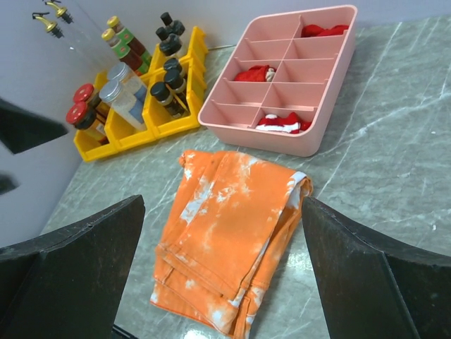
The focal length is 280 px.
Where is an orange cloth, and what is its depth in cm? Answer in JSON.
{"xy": [234, 219], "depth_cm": 46.5}
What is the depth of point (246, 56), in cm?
62.9
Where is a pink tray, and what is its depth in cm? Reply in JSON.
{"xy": [312, 65], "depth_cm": 52.8}
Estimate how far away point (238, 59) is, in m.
0.607
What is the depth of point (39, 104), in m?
0.747
